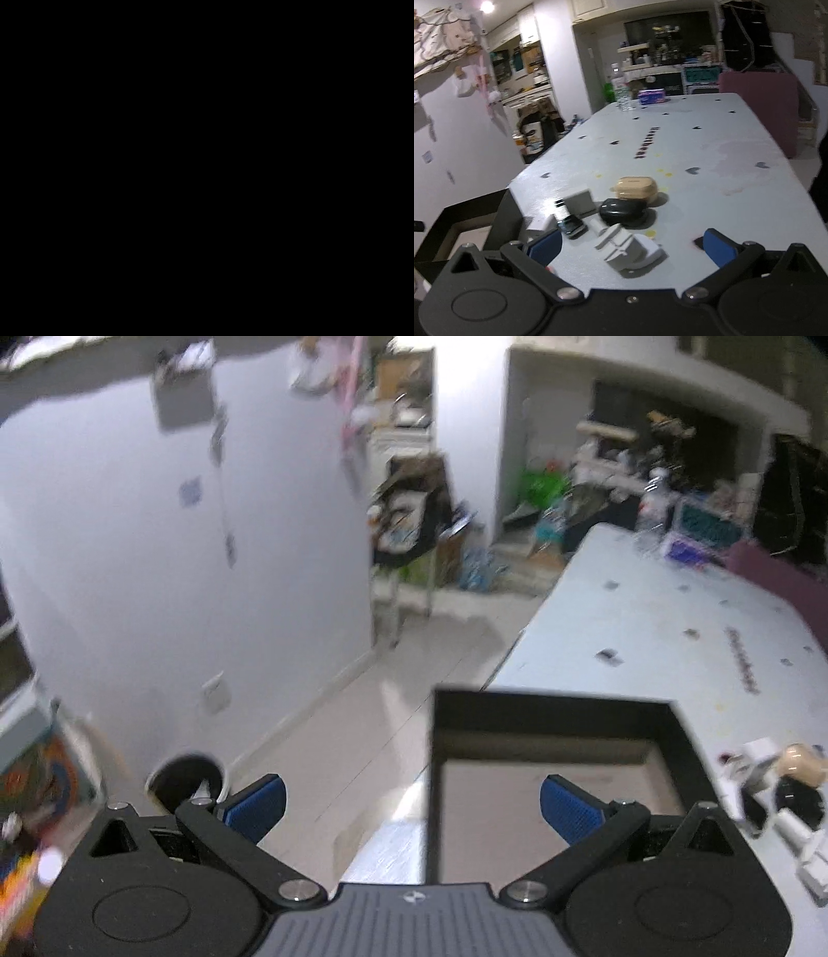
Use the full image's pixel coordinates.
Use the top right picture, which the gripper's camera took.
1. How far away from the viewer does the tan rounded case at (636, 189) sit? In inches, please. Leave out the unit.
13.6
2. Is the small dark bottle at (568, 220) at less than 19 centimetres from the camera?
no
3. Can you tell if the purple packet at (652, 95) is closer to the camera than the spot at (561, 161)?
no
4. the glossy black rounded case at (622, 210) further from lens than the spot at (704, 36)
no
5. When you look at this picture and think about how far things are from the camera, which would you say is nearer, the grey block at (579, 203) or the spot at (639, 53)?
grey block at (579, 203)
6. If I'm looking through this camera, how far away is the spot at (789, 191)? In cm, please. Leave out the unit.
29.1
